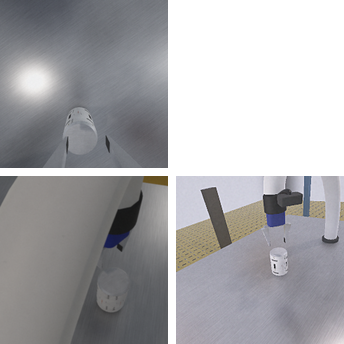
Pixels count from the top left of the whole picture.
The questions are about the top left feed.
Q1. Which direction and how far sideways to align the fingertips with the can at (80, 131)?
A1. 10 mm to the left.

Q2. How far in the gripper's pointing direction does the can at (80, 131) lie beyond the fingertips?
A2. 51 mm.

